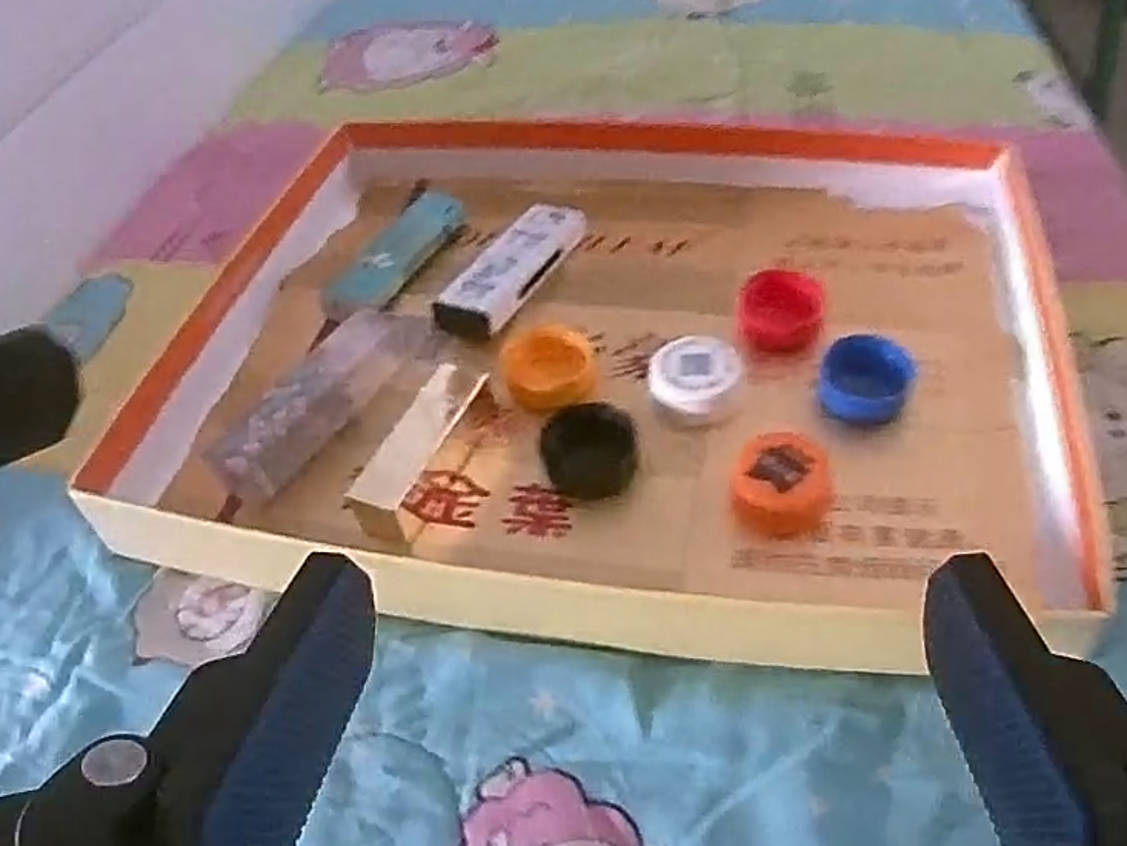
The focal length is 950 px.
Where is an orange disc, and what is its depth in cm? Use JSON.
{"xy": [780, 474], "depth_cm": 26.8}
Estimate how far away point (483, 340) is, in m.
0.333
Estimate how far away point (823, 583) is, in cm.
25.3
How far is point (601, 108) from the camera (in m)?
0.474
